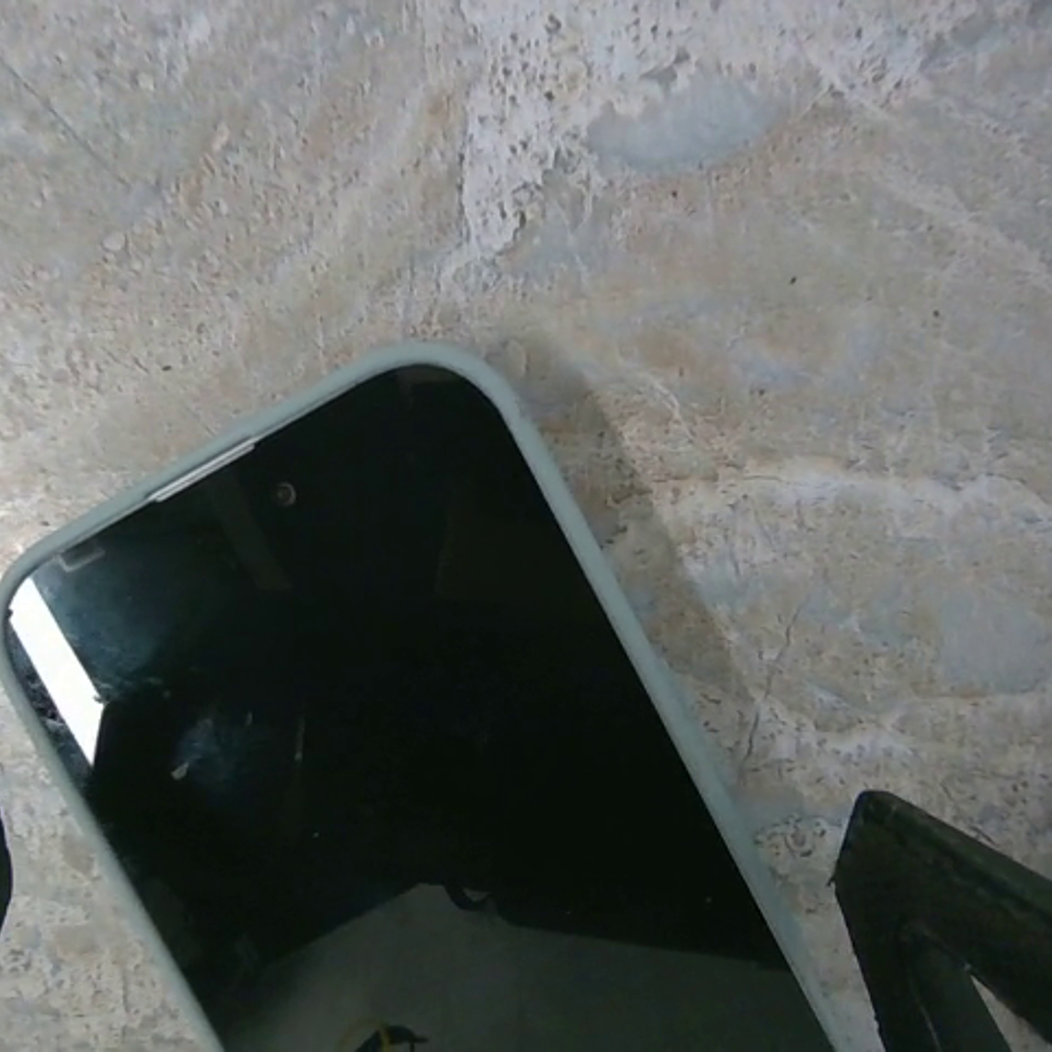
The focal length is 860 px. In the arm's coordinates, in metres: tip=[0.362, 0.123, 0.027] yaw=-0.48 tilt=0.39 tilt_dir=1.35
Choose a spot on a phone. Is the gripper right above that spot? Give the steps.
Phone: at (342, 691)
Where the gripper would land: (433, 808)
Gap right in the picture ≈ -0.010 m
Gap up in the picture ≈ 0.014 m
Picture right, in the arm's axes = (cos(yaw), sin(yaw)) = (cos(-0.48), sin(-0.48)) = (0.887, -0.462)
Picture up, in the arm's axes = (-sin(yaw), cos(yaw)) = (0.462, 0.887)
Move = gap right · picture right + gap up · picture up = -0.010 · (0.887, -0.462) + 0.014 · (0.462, 0.887) = (-0.002, 0.017) m
Target = tip + move = (0.362, 0.123) + (-0.002, 0.017) = (0.360, 0.140) m
Length of the move = √((-0.002)² + 0.017²) = 0.017 m
Lined up (within 0.02 m)? 0.017 < 0.02, so yes
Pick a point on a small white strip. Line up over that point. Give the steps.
Small white strip: at (60, 669)
Where the gripper would land: (433, 808)
Gap right in the picture ≈ -0.045 m
Gap up in the picture ≈ 0.016 m
Picture right, in the arm's axes = (cos(yaw), sin(yaw)) = (cos(-0.48), sin(-0.48)) = (0.887, -0.462)
Picture up, in the arm's axes = (-sin(yaw), cos(yaw)) = (0.462, 0.887)
Move = gap right · picture right + gap up · picture up = -0.045 · (0.887, -0.462) + 0.016 · (0.462, 0.887) = (-0.033, 0.035) m
Target = tip + move = (0.362, 0.123) + (-0.033, 0.035) = (0.329, 0.158) m
Length of the move = √((-0.033)² + 0.035²) = 0.048 m
Lined up before moving (within 0.02 m)? 0.048 ≥ 0.02, so no
